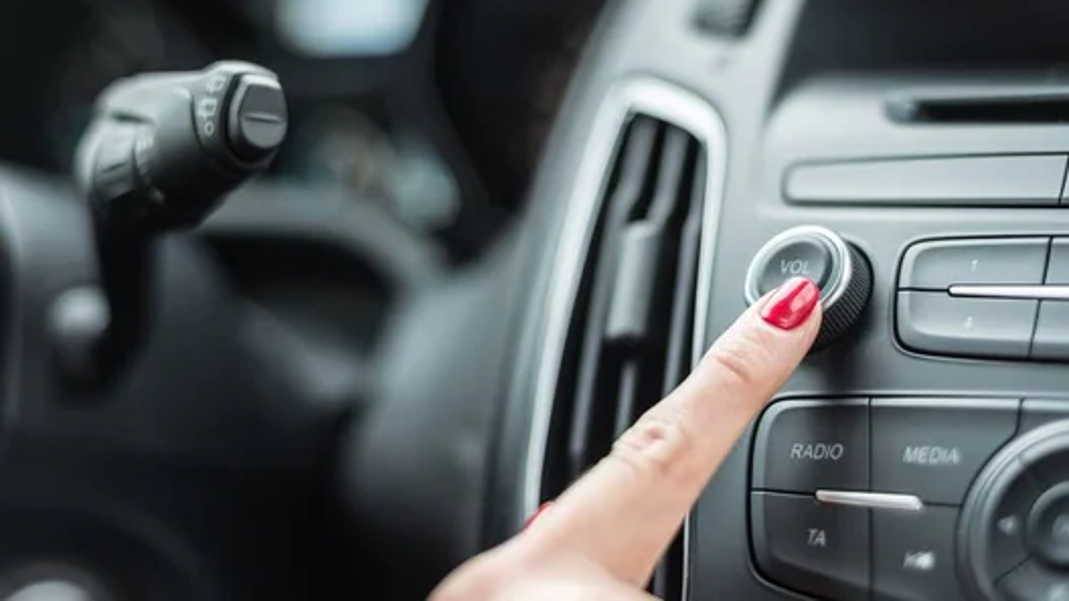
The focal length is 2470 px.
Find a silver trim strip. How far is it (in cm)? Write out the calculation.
Position in the image: (584, 223)
Edge pixels: (523, 510), (673, 86)
Size in the image = √((673 − 523)² + (510 − 86)²) = 450 px
Physical size ≈ 12.7 cm
Distance from the camera = focal length × physical size ÷ size in the image = 2470 × 12.7 ÷ 450 = 69.7 cm
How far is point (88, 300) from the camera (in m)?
0.774
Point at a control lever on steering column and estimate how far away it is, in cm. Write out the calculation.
Position in the image: (158, 187)
Edge pixels: (65, 381), (227, 61)
Size in the image = √((227 − 65)² + (381 − 61)²) = 359 px
Physical size ≈ 9.5 cm
Distance from the camera = focal length × physical size ÷ size in the image = 2470 × 9.5 ÷ 359 = 65.4 cm
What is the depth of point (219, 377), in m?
0.805
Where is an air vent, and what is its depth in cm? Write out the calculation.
Position in the image: (632, 306)
Edge pixels: (652, 589), (665, 124)
Size in the image = √((665 − 652)² + (589 − 124)²) = 465 px
Physical size ≈ 12.8 cm
Distance from the camera = focal length × physical size ÷ size in the image = 2470 × 12.8 ÷ 465 = 68.0 cm
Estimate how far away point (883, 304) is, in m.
0.621
